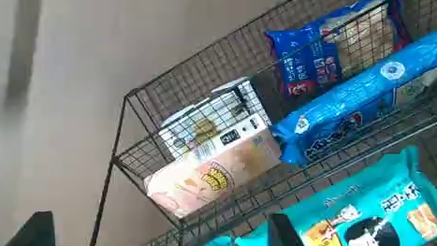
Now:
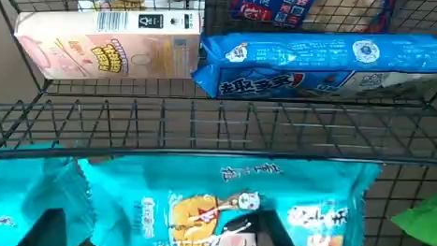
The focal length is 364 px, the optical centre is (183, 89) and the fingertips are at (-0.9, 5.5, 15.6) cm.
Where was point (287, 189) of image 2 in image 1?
[367, 192]
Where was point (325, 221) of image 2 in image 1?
[404, 198]
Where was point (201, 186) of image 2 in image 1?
[314, 217]
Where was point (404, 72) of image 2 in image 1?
[434, 67]
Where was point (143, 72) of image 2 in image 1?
[244, 176]
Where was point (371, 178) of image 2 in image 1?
[416, 154]
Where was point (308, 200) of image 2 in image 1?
[385, 191]
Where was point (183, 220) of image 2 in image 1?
[315, 243]
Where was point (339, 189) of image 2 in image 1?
[396, 173]
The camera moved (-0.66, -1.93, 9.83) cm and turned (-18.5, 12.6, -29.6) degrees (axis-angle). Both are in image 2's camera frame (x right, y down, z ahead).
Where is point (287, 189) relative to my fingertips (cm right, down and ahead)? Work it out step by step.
Match in image 1: (367, 192)
Lens distortion: small
Corrected for the turn = (367, 192) rotated by (18.5, -12.6, 29.6) degrees = (234, 122)
Shift in y = 122 − 189 = -67 px
Pixels from centre = 122 − 89 = 33 px
Depth = (focal length × move down − pixels from centre × move ahead) ÷ shift = (364 × (-1.93) − 33 × 9.83) ÷ (-67) = (-702.52 − 324.39) ÷ (-67) = -1026.91 ÷ (-67) = 15.3 cm
Right of the camera = (x − centre x) × depth ÷ focal length = (287 − 183) × 15.3 ÷ 364 = 4.4 cm
Down from the camera = (y − centre y) × depth ÷ focal length = (189 − 89) × 15.3 ÷ 364 = 4.2 cm
From the fingertips = (right, down, depth) − fingertips = (4.4, 4.2, 15.3) − (-0.9, 5.5, 15.6) = (5.3, -1.3, -0.3) cm
Is that point where the fingertips would close? no
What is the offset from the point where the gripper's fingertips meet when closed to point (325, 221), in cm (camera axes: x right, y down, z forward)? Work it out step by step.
Match in image 1: (404, 198)
Lens distortion: small
Corrected for the turn = (404, 198) rotated by (18.5, -12.6, 29.6) degrees = (256, 139)
Shift in y = 139 − 221 = -82 px
Pixels from centre = 139 − 89 = 50 px
Depth = (focal length × move down − pixels from centre × move ahead) ÷ shift = (364 × (-1.93) − 50 × 9.83) ÷ (-82) = (-702.52 − 491.5) ÷ (-82) = -1194.02 ÷ (-82) = 14.6 cm
Right of the camera = (x − centre x) × depth ÷ focal length = (325 − 183) × 14.6 ÷ 364 = 5.7 cm
Down from the camera = (y − centre y) × depth ÷ focal length = (221 − 89) × 14.6 ÷ 364 = 5.3 cm
From the fingertips = (right, down, depth) − fingertips = (5.7, 5.3, 14.6) − (-0.9, 5.5, 15.6) = (6.6, -0.2, -1.0) cm
Is that point where the fingertips would close? no
